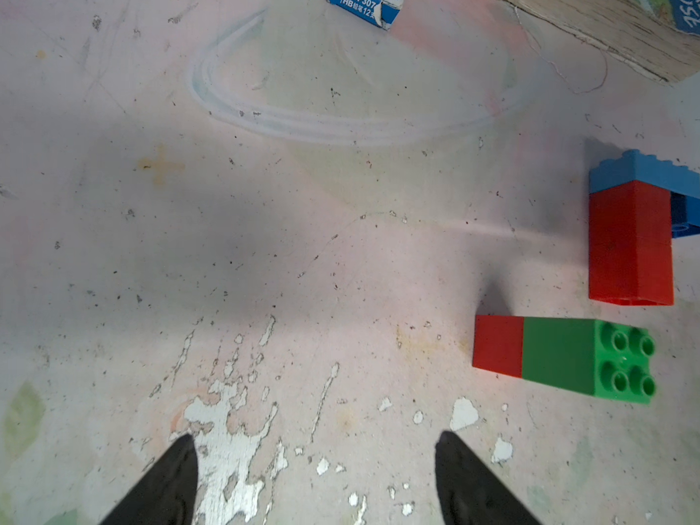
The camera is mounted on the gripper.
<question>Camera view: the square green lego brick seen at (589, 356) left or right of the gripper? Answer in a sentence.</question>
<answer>Aligning the TCP with the square green lego brick seen at (589, 356) requires a shift to the right.</answer>
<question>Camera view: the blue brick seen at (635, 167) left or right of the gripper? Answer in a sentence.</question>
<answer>Aligning the TCP with the blue brick seen at (635, 167) requires a shift to the right.</answer>
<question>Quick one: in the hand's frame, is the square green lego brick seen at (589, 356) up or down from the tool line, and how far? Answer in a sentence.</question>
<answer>For the arm to point straight at the square green lego brick seen at (589, 356), its up/down shift in the tool frame is 0.8 in down.</answer>
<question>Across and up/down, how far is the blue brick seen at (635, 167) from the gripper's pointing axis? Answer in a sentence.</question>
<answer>To center the blue brick seen at (635, 167) on the tool axis, the gripper moves 8.7 in right and 1.2 in up.</answer>
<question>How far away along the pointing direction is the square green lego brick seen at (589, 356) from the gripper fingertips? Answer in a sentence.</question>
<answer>Moving straight along its axis, the tool tip reaches the level of the square green lego brick seen at (589, 356) after 2.0 in.</answer>
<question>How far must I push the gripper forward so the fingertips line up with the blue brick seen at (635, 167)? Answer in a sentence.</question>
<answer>The blue brick seen at (635, 167) lies ahead of the gripper tips, along the gripper axis, by 6.6 in.</answer>
